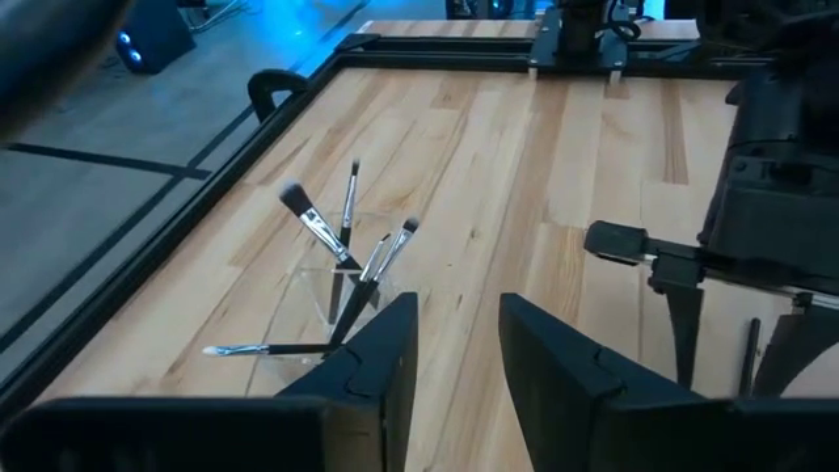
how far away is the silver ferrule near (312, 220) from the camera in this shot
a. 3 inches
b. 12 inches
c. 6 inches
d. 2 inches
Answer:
b. 12 inches
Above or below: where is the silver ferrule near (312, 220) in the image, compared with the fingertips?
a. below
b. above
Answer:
b. above
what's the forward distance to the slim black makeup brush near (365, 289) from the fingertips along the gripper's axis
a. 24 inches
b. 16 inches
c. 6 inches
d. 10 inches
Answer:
c. 6 inches
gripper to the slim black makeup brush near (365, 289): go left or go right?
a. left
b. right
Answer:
a. left
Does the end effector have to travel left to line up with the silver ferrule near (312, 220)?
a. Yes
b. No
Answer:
a. Yes
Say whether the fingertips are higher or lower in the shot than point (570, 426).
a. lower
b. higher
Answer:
b. higher
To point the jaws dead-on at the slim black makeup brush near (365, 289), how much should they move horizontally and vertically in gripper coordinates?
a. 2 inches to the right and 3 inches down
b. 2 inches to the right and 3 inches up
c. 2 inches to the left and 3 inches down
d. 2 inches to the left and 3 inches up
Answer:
c. 2 inches to the left and 3 inches down
